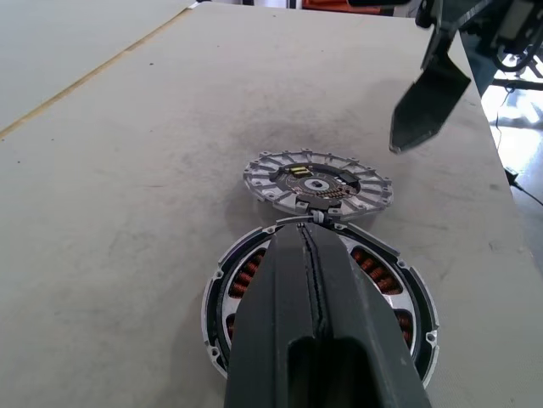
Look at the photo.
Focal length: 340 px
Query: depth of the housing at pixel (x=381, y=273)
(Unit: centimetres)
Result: About 14.2cm.
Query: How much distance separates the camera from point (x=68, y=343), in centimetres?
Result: About 14.7cm.
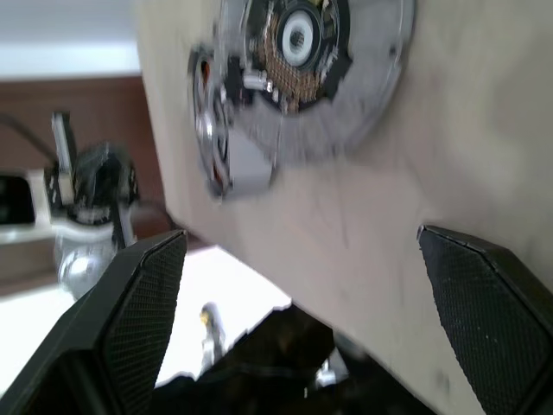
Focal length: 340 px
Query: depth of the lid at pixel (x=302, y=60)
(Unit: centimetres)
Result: About 12.3cm.
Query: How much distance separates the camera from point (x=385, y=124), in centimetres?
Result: About 10.2cm.
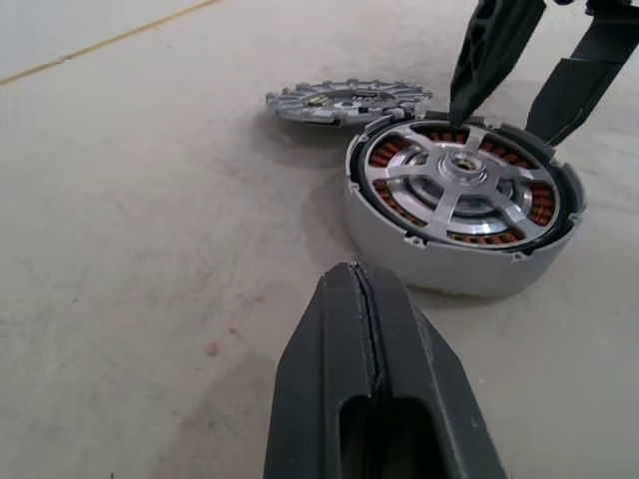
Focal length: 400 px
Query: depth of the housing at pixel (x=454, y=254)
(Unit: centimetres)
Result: About 13.4cm.
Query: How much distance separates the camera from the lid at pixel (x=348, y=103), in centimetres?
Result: About 21.4cm.
